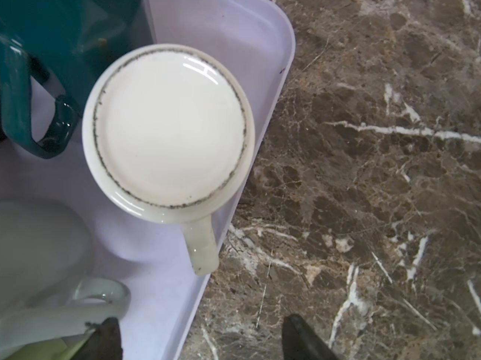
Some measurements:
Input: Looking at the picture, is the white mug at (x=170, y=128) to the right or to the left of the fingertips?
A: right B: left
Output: B
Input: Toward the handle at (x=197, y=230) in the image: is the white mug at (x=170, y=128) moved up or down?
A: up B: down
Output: B
